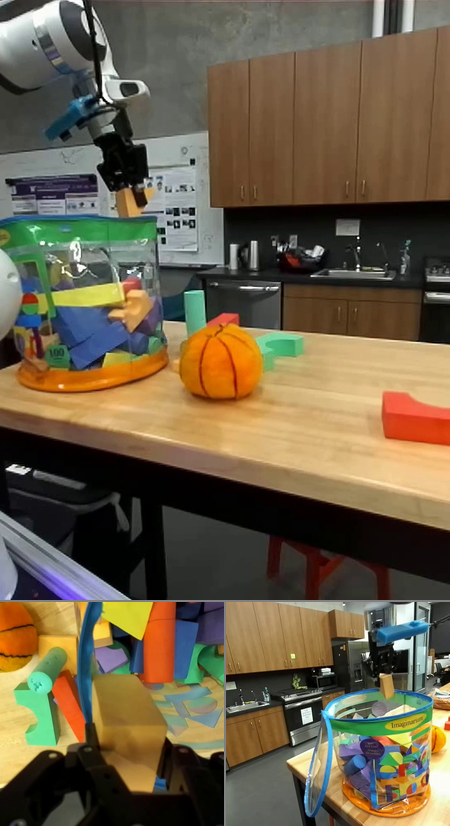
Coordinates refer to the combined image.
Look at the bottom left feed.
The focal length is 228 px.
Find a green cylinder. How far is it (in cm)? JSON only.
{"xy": [46, 670], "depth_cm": 33.6}
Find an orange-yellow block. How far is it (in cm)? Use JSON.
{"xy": [130, 702], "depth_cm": 15.2}
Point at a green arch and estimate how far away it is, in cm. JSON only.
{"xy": [43, 719], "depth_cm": 51.0}
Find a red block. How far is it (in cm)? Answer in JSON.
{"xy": [70, 706], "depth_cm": 43.7}
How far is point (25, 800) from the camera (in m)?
0.086
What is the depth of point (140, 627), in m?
0.269
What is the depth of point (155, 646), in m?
0.282
